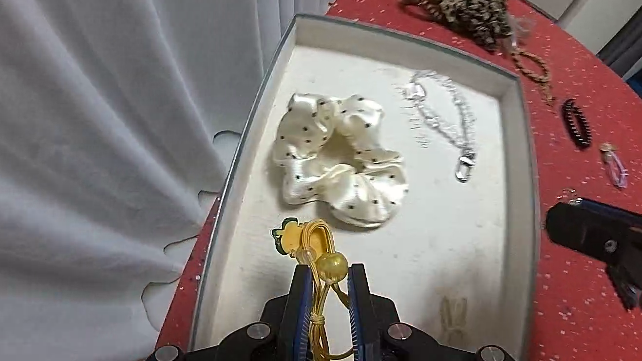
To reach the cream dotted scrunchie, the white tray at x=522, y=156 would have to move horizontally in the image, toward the left.
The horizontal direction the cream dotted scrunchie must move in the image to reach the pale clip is right.
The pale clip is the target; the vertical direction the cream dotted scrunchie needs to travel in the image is down.
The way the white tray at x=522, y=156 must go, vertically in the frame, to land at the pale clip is down.
